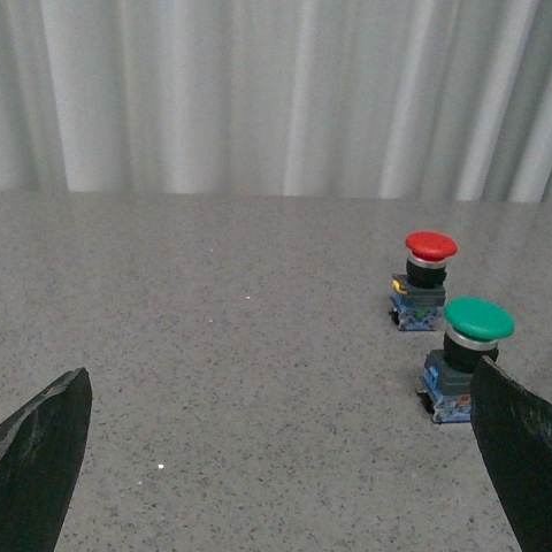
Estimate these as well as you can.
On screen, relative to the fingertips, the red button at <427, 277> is higher.
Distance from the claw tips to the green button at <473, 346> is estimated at 8.2 inches.
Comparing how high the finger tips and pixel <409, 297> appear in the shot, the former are lower.
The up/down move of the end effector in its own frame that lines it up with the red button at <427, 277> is 4.2 inches down.
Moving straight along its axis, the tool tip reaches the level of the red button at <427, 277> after 9.2 inches.
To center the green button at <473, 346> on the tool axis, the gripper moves 5.2 inches to the right and 3.7 inches down.
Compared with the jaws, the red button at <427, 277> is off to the right.
